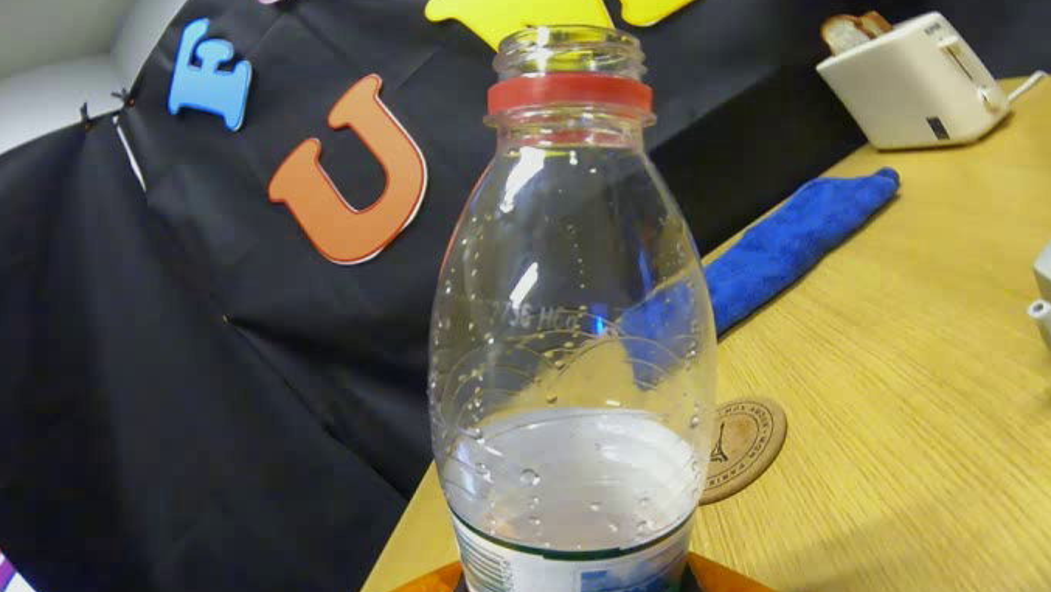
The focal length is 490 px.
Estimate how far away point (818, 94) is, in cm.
54.8
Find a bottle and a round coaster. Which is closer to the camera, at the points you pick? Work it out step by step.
Bottle: pixel (572, 314), depth ≈ 8.3 cm
Round coaster: pixel (750, 415), depth ≈ 31.0 cm
Depths: 8.3 < 31.0
Closer to the camera: bottle
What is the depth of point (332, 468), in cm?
75.2
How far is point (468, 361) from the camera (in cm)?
8.8
